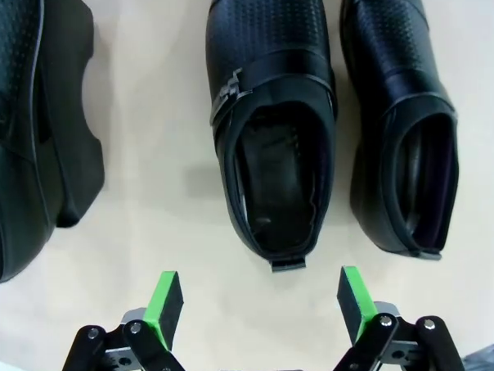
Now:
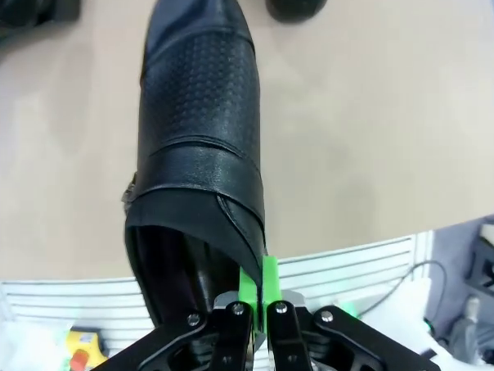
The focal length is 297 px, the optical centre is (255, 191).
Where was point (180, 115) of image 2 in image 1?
moved
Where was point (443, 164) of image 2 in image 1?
[468, 320]
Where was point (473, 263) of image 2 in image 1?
hidden
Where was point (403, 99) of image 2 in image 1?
[454, 280]
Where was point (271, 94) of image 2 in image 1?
[333, 291]
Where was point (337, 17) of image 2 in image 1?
hidden
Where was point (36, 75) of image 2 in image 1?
[57, 233]
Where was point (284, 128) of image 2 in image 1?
[337, 317]
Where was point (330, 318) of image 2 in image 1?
on the gripper
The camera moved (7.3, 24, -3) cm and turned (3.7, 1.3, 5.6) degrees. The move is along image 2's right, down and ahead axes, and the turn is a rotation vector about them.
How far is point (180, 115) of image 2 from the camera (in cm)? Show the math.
In image 1: it moved, so can't triangulate
Depth by eye ≈ 13.4 cm
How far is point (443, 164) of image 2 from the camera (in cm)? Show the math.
In image 1: (468, 320)
Lens distortion: too large to triangulate
Depth by eye ≈ 38.6 cm
